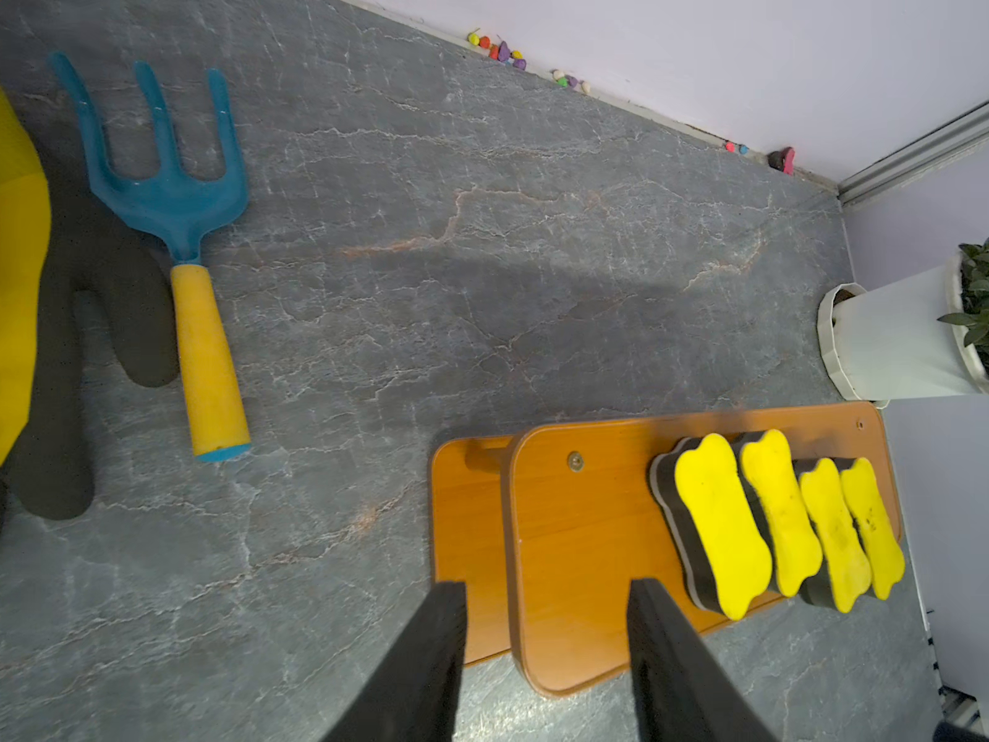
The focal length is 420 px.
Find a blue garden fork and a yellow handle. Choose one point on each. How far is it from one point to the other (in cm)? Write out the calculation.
Blue garden fork: at (174, 207), depth ≈ 23.7 cm
Yellow handle: at (220, 434), depth ≈ 21.7 cm
Offset across the image ≈ 12.5 cm
Depth offset = 23.7 − 21.7 = 2.0 cm
Straight-line distance = √(offset across the image² + depth offset²) = √(12.5² + 2.0²) = 12.7 cm
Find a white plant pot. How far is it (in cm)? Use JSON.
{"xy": [895, 353], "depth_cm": 47.6}
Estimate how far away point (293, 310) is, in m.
0.26
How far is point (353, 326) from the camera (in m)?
0.28
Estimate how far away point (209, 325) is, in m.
0.23
